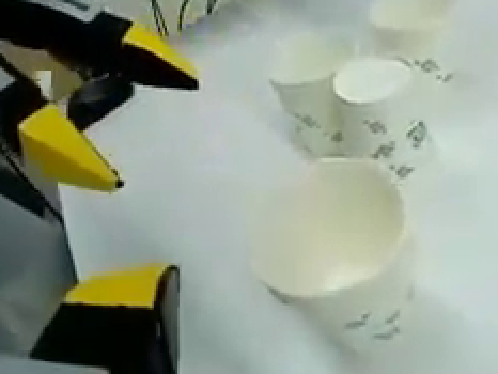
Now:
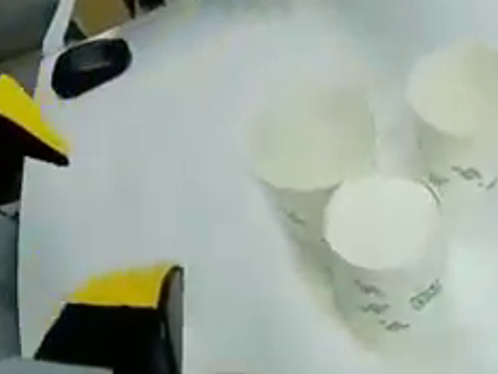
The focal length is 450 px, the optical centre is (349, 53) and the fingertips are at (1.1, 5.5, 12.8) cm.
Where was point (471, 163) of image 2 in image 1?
[428, 57]
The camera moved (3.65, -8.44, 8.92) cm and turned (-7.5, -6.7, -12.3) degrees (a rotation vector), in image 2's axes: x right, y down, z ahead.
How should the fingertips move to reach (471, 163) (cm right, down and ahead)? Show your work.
Match in image 1: (428, 57)
Lens distortion: small
Without the rotation = (428, 57) rotated by (7.5, 6.7, 12.3) degrees = (487, 21)
Disparity in y = 21 − 163 = -142 px
Pixels from centre = 21 − 53 = -32 px
Depth = (focal length × move down − pixels from centre × move ahead) ÷ disparity = (450 × (-8.44) − (-32) × 8.92) ÷ (-142) = (-3798 − (-285.44)) ÷ (-142) = -3512.56 ÷ (-142) = 24.7 cm
Right of the camera ≈ 7.0 cm
Down from the camera ≈ 6.3 cm
Offset = (right, down, depth) − fingertips = (7.0, 6.3, 24.7) − (1.1, 5.5, 12.8) = (5.9, 0.8, 11.9) cm
Is that point where the fingertips would close? no
